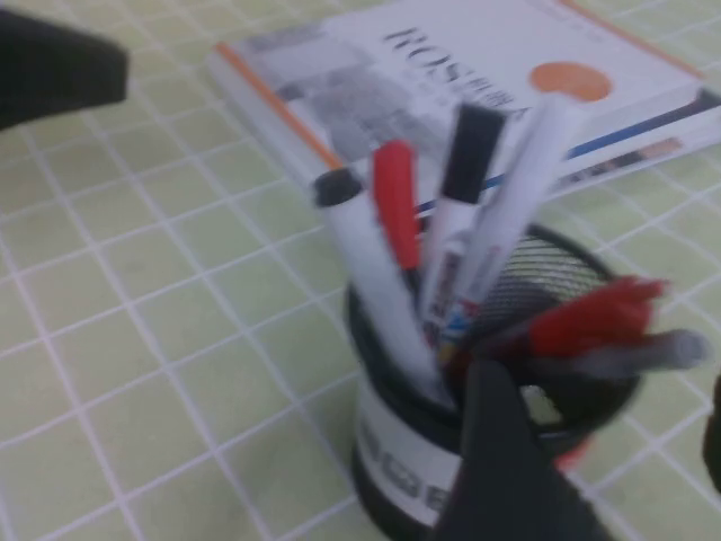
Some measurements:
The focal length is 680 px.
From the lens, the holder near (400, 450) is about 22.6 cm away.
As the crow flies, the spot at (63, 414) to the spot at (329, 91) is 23.9 cm.
Checking the spot at (63, 414) against the spot at (158, 265), the one with less depth is the spot at (63, 414).
In the depth comparison of the spot at (329, 91) and the spot at (34, 46), the closer one is the spot at (34, 46).
From the camera's viewpoint, the farther of the spot at (428, 182) and the spot at (616, 41) is the spot at (616, 41).
